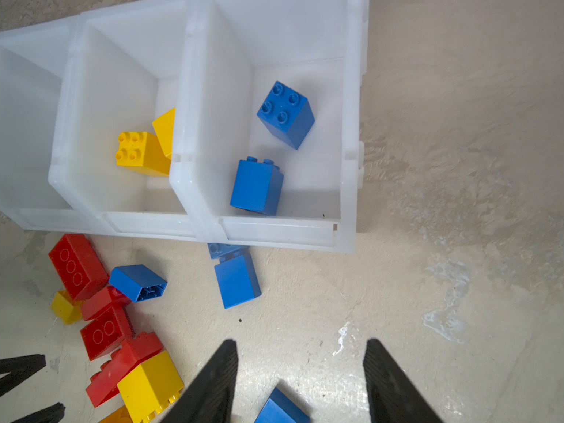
Suppose the picture is rotated 360 degrees. Which side of the gripper would the yellow lego near [150, 387] then be on, left or right?
Answer: left
Is the blue square lego near [135, 280] in the direction the gripper goes when it moves right in the camera image?
Answer: no
If only the right half of the picture were kept, would the blue square lego near [135, 280] be cropped out?
Answer: yes
